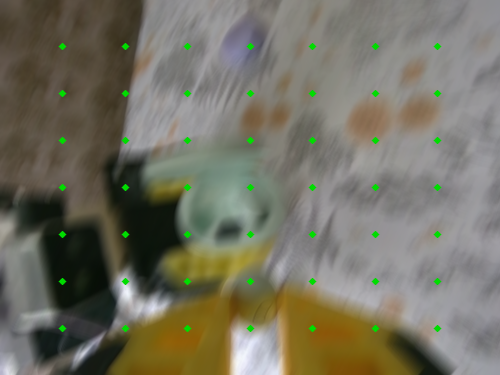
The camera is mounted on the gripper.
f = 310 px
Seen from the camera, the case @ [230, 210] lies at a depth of 15.5 cm.
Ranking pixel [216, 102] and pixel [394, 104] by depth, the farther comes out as pixel [216, 102].
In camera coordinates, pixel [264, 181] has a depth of 14.8 cm.
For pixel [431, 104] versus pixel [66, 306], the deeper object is pixel [431, 104].
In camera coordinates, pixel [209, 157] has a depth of 12.4 cm.
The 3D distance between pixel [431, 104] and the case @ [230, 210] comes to 19.8 cm.
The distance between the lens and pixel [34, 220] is 14.4 cm.
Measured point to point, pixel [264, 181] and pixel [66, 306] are 10.7 cm apart.
